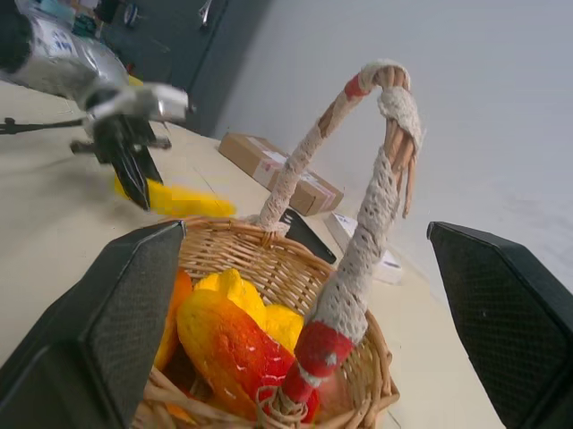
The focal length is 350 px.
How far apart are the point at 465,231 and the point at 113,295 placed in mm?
78

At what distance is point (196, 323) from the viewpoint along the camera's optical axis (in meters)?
0.216

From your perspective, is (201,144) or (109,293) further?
(201,144)

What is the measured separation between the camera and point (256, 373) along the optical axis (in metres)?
0.193

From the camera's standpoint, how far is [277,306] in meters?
0.307

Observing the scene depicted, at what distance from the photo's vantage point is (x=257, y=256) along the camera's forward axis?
31.8 centimetres

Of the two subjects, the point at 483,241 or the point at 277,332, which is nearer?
the point at 483,241

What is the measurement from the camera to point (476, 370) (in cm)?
7.6

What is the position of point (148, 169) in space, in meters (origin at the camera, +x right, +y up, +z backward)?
(-0.142, 0.046, -0.372)

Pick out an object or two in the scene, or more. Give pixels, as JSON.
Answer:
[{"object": "cord-wrapped handle", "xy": [376, 197]}]

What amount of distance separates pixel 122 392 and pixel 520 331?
0.240ft

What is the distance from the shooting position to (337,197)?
80.5cm

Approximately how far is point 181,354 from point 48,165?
1.018 feet

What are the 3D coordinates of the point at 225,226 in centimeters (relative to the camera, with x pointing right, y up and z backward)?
(-4.8, -1.1, -29.4)

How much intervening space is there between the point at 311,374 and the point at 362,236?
55mm

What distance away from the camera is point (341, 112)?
0.804 feet

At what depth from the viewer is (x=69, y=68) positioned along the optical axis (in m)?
0.315

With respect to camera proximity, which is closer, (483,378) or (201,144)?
(483,378)
